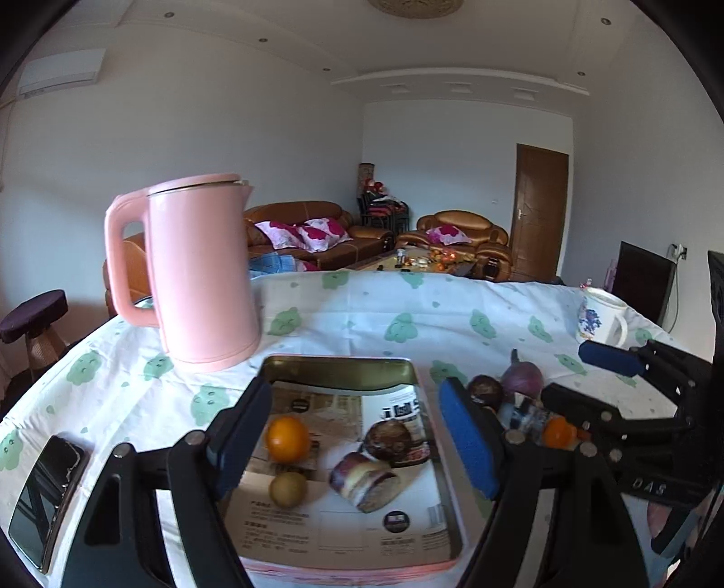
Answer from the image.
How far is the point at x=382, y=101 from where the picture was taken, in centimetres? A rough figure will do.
I'd estimate 380 cm.
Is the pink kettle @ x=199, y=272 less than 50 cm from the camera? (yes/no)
yes
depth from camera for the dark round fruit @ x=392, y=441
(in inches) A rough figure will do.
It's 8 in away.
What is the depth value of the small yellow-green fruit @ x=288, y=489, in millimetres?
The depth is 153 mm.
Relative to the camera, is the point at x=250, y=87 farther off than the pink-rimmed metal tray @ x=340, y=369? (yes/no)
yes
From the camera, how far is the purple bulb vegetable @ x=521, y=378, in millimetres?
Approximately 243 mm.
